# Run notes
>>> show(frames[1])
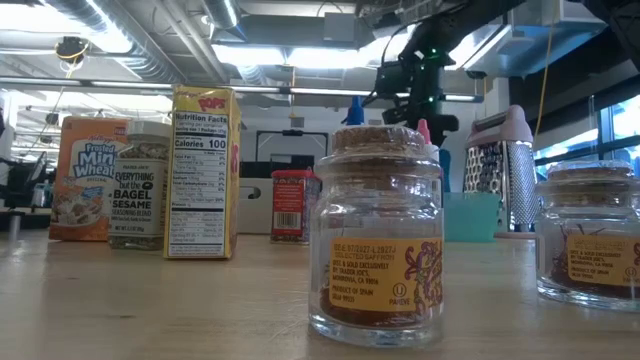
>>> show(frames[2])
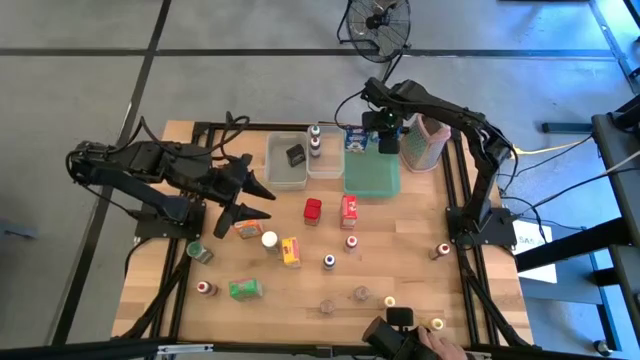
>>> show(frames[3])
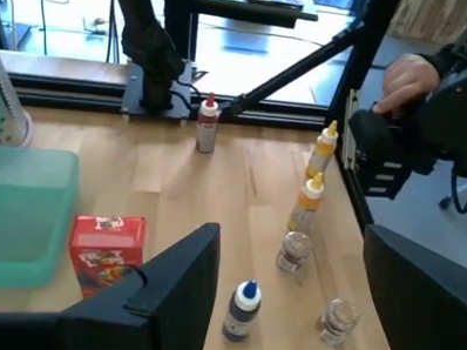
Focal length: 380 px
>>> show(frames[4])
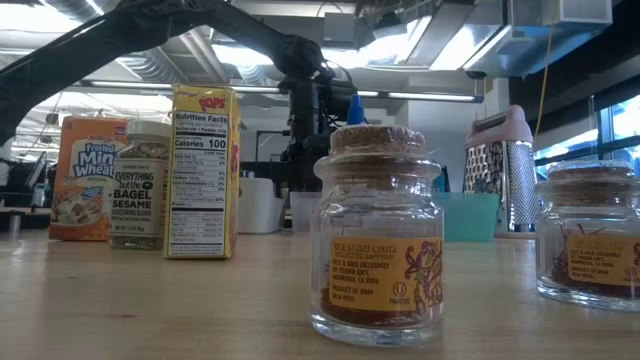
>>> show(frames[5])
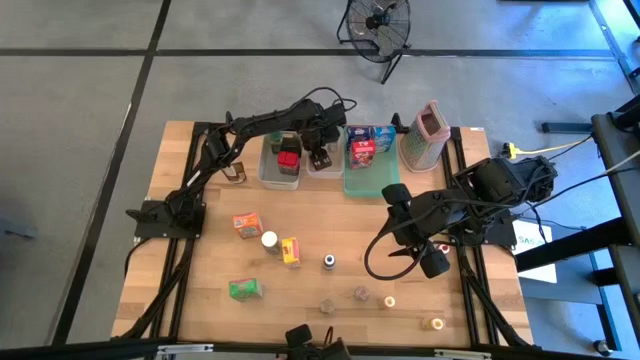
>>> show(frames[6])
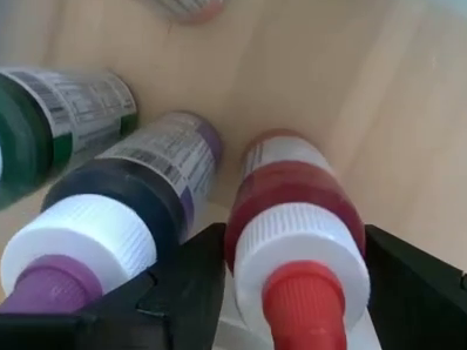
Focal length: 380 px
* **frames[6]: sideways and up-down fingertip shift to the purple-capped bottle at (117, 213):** 38 mm left and 22 mm up
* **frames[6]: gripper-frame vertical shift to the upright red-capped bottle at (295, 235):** 21 mm up
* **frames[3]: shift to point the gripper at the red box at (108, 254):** 166 mm left and 160 mm down
